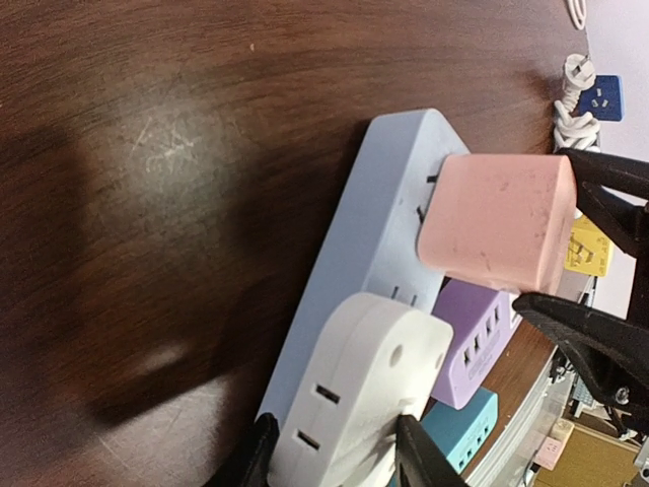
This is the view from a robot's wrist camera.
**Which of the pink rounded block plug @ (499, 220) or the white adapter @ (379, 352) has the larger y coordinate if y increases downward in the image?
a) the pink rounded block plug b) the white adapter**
b) the white adapter

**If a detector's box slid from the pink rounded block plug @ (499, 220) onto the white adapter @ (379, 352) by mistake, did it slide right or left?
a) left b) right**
a) left

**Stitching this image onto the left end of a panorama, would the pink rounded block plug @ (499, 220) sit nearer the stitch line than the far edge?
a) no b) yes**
b) yes

